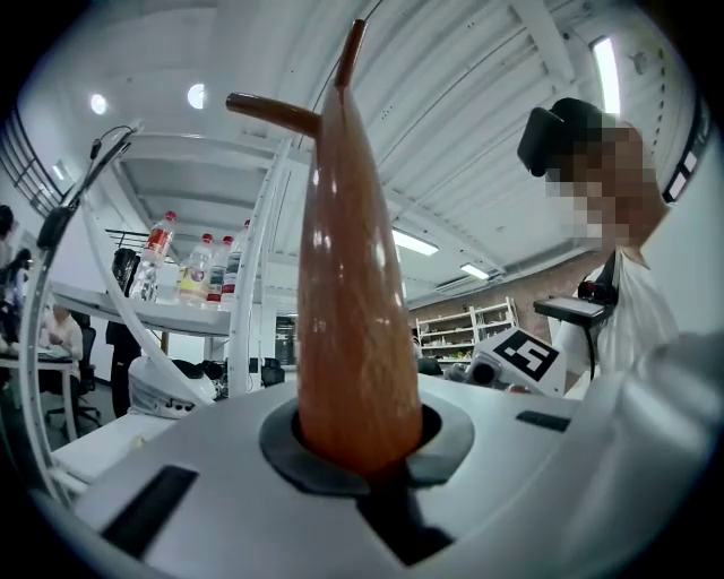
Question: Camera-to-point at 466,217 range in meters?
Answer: Around 2.16 m

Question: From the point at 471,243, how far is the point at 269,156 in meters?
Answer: Around 3.17 m

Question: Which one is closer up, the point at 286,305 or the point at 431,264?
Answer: The point at 431,264

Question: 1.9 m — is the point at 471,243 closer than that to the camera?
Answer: No

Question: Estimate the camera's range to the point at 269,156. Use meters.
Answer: Around 0.38 m

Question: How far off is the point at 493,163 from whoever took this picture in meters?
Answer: Around 1.26 m

